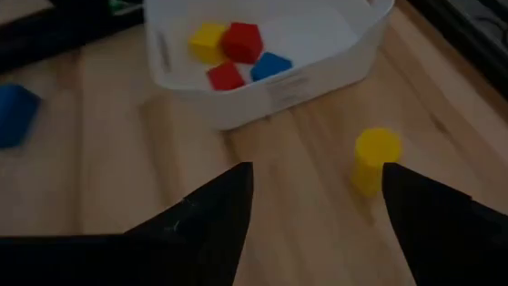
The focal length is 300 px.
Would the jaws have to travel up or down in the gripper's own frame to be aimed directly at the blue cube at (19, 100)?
down
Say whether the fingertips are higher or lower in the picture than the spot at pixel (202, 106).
lower
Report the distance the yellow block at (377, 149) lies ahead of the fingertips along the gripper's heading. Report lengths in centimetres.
7.6 cm
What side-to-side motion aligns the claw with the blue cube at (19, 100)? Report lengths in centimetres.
left: 30.0 cm
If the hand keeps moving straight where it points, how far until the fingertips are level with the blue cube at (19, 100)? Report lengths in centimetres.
20.2 cm
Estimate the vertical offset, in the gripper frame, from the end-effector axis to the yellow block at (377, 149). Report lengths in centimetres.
down: 2.7 cm
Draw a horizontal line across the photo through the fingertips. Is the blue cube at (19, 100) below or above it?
above
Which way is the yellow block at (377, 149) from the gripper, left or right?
right
